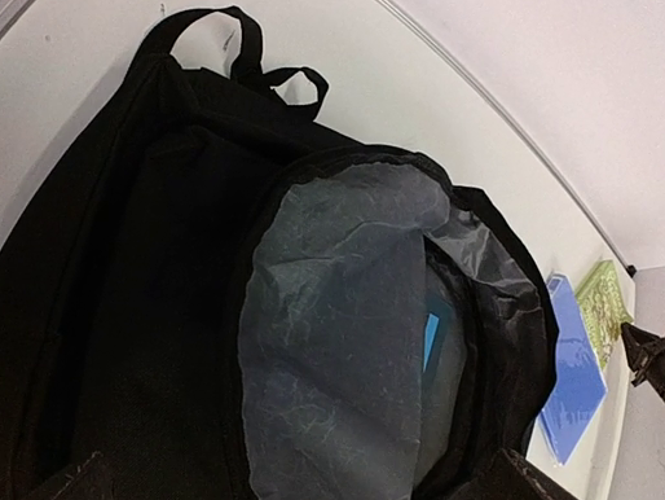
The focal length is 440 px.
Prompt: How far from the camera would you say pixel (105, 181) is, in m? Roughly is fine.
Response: Depth: 0.18 m.

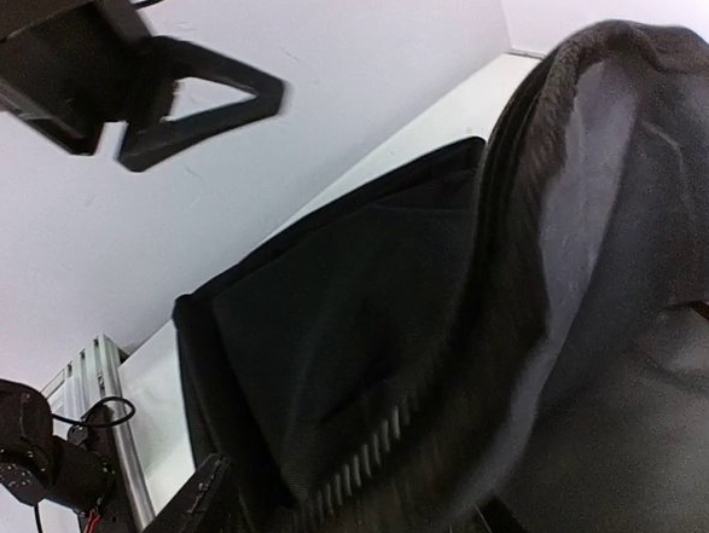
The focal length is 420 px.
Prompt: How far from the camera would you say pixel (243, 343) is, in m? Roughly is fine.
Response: Depth: 0.25 m.

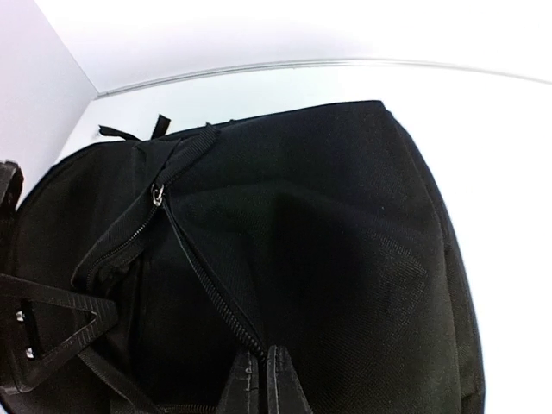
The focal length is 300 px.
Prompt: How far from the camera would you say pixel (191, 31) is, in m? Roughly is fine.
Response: Depth: 0.47 m.

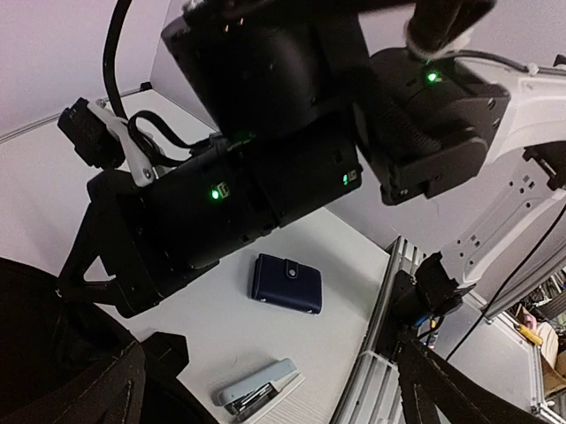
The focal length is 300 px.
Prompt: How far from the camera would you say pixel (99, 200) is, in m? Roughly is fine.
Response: Depth: 0.12 m.

